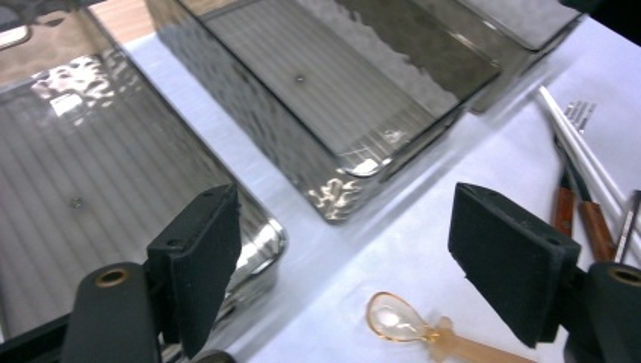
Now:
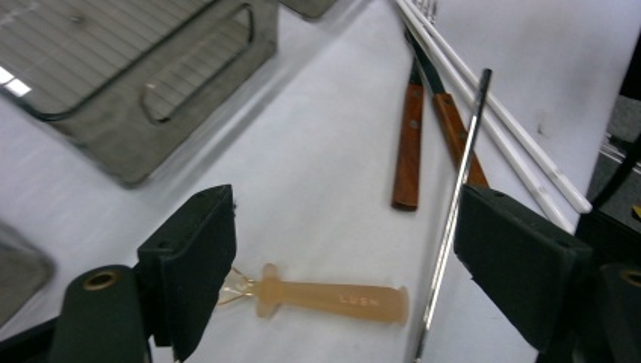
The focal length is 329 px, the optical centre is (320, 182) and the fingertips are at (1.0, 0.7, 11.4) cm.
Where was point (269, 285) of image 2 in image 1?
[447, 336]
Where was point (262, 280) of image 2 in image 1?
[439, 330]
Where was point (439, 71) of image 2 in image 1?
[585, 180]
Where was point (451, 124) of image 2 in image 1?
[600, 232]
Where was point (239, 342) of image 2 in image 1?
out of view
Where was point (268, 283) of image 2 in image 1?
[446, 334]
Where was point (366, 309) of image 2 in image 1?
out of view
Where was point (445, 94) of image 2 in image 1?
[592, 203]
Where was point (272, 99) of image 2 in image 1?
[443, 174]
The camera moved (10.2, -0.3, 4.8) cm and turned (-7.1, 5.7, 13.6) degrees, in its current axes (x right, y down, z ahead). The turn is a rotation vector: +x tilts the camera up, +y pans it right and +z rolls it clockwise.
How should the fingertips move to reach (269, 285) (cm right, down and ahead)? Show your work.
Same point in image 1: (447, 336)
Lens distortion: small
With the camera's turn undone = (447, 336) rotated by (7.1, -5.7, -13.6) degrees = (432, 257)
Shift in x = 432 - 269 = 163 px
Pixels from centre = 432 - 320 = 112 px
Depth = (focal length * move right - pixels from centre * move ahead) / shift = (329 * 10.2 - 112 * 4.8) / 163 = (3355.8 - 537.6) / 163 = 2818.2 / 163 = 17.3 cm
Right of the camera = (x - centre x) * depth / focal length = (269 - 320) * 17.3 / 329 = -2.7 cm
Down from the camera = (y - centre y) * depth / focal length = (285 - 182) * 17.3 / 329 = 5.4 cm
From the fingertips = (right, down, depth) - fingertips = (-2.7, 5.4, 17.3) - (1.0, 0.7, 11.4) = (-3.7, 4.7, 5.9) cm
Between the fingers? no
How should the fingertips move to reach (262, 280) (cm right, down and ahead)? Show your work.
Same point in image 1: (439, 330)
Lens distortion: small
With the camera's turn undone = (439, 330) rotated by (7.1, -5.7, -13.6) degrees = (424, 254)
Shift in x = 424 - 262 = 162 px
Pixels from centre = 424 - 320 = 104 px
Depth = (focal length * move right - pixels from centre * move ahead) / shift = (329 * 10.2 - 104 * 4.8) / 162 = (3355.8 - 499.2) / 162 = 2856.6 / 162 = 17.6 cm
Right of the camera = (x - centre x) * depth / focal length = (262 - 320) * 17.6 / 329 = -3.1 cm
Down from the camera = (y - centre y) * depth / focal length = (280 - 182) * 17.6 / 329 = 5.2 cm
From the fingertips = (right, down, depth) - fingertips = (-3.1, 5.2, 17.6) - (1.0, 0.7, 11.4) = (-4.1, 4.5, 6.2) cm
Between the fingers? no
